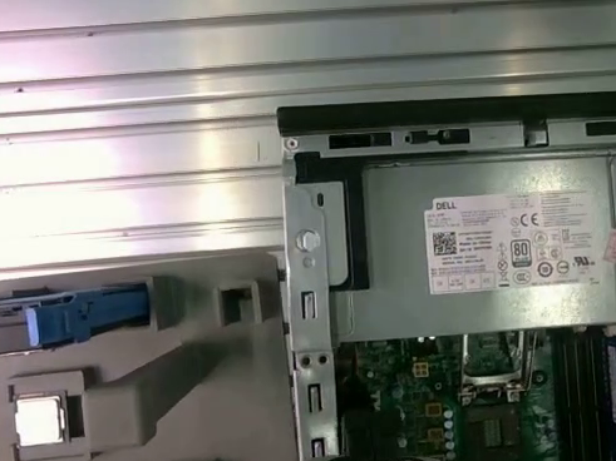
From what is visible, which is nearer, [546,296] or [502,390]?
[546,296]

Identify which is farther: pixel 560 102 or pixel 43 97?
pixel 43 97

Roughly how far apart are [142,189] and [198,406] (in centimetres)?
16.8

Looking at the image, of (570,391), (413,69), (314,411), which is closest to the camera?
(314,411)

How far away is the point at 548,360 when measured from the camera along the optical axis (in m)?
0.35

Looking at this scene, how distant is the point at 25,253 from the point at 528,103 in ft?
1.20

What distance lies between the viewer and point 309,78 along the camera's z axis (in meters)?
0.39

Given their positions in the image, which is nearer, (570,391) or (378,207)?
(378,207)

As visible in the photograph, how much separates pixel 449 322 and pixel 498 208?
0.181 ft

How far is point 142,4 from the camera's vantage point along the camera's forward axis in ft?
1.31

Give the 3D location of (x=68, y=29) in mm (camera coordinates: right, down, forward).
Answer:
(-186, -157, 399)

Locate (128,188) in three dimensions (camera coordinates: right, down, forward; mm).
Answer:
(-136, -32, 388)

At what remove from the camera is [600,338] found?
342 mm

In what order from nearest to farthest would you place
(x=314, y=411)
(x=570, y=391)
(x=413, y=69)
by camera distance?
(x=314, y=411)
(x=570, y=391)
(x=413, y=69)

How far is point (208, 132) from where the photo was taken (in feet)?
1.28

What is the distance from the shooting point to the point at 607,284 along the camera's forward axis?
0.21 metres

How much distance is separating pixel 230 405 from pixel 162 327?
0.258 ft

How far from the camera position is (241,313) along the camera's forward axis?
362mm

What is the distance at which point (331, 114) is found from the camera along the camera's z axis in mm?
212

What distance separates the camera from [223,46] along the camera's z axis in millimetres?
393

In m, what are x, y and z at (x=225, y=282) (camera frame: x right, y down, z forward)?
(-0.061, 0.039, 0.374)

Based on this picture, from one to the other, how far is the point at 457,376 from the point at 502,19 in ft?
0.92

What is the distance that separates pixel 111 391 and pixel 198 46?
0.888 feet
